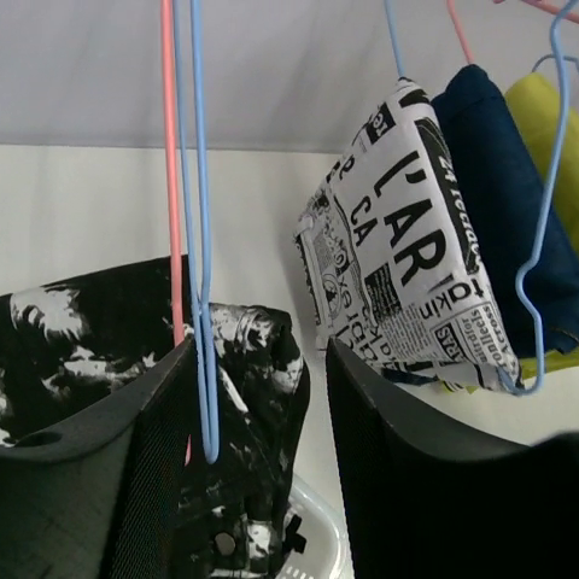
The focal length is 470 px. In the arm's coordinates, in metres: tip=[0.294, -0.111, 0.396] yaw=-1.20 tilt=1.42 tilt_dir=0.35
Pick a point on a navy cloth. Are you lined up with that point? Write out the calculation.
Navy cloth: at (498, 180)
Spot straight below the gripper: (204, 482)
Offset right in the picture ≈ 0.206 m
Offset up in the picture ≈ 0.201 m
Picture right, in the arm's axes = (cos(yaw), sin(yaw)) = (cos(-1.20), sin(-1.20)) = (0.362, -0.932)
Picture up, in the arm's axes = (-sin(yaw), cos(yaw)) = (0.932, 0.362)
Move = offset right × picture right + offset up × picture up = 0.206 × (0.362, -0.932) + 0.201 × (0.932, 0.362) = (0.262, -0.119) m
Target = tip + move = (0.294, -0.111) + (0.262, -0.119) = (0.556, -0.230) m
Distance to move = √(0.262² + (-0.119)²) = 0.288 m
Lined up (within 0.02 m)? 0.288 ≥ 0.02, so no
